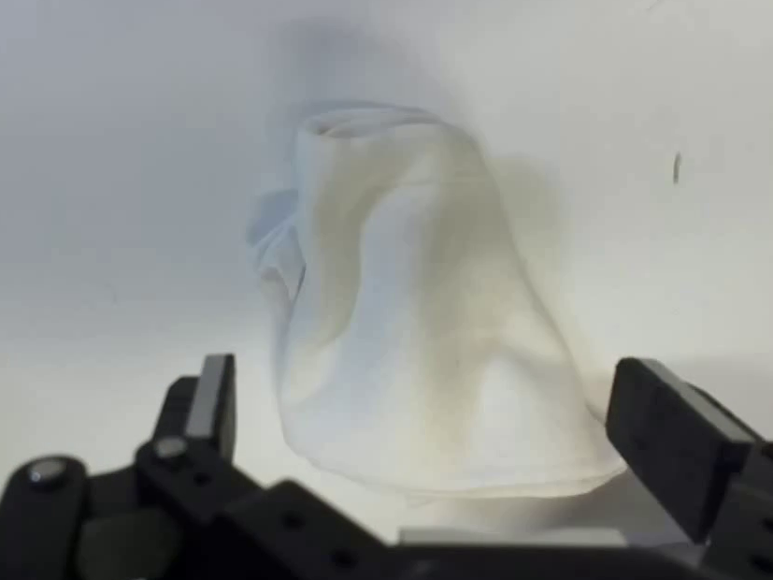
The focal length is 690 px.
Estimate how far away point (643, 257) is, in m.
0.311
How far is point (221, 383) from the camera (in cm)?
13.9
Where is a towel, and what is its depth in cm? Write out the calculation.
Position in the image: (434, 401)
Edges: (303, 122), (475, 496)
Apparent size = sqrt((475 - 303)^2 + (496 - 122)^2) = 412 px
Actual size: about 17.1 cm
Depth = focal length * actual size / apparent size = 690 * 17.1 / 412 = 28.6 cm
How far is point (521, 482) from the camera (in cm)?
28.8
